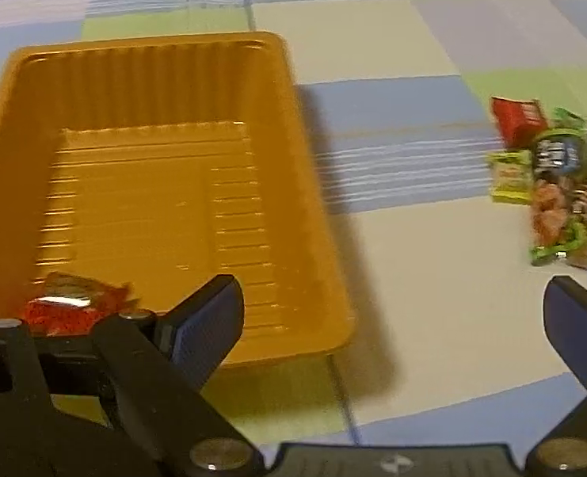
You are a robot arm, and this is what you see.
<question>what depth is the point at (212, 181) at
Use millimetres. Just the number.</question>
<answer>414</answer>
<question>how far away is the point at (176, 93) from the camera in this shot
Use millimetres. Just the number.</question>
<answer>435</answer>
<question>Checking: how far is the point at (242, 171) from my camera right now? Use millimetres. Just the number.</question>
<answer>421</answer>
<question>nearer the camera? the point at (209, 425) or the point at (550, 53)</question>
<answer>point at (209, 425)</answer>
<question>Quick one: depth of the point at (531, 231)? Use millimetres. Just the number.</question>
<answer>379</answer>
